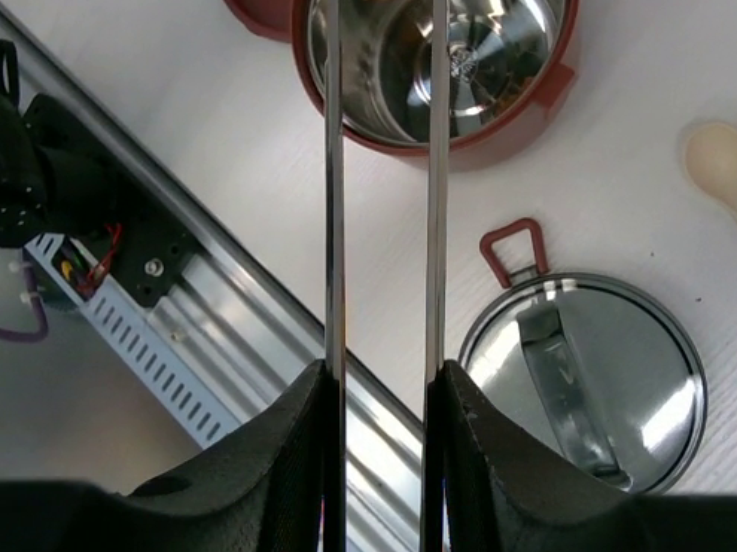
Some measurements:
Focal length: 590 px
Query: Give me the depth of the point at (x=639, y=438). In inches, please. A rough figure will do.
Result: Depth: 13 inches.
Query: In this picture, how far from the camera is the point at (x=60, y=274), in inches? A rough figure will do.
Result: Close to 20 inches.
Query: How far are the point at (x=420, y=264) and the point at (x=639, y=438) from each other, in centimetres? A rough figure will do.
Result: Best guess: 17 centimetres.
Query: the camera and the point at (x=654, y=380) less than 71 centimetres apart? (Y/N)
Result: Y
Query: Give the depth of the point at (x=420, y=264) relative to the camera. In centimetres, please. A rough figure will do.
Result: It's 38 centimetres away.
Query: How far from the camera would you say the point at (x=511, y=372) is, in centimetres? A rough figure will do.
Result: About 35 centimetres from the camera.
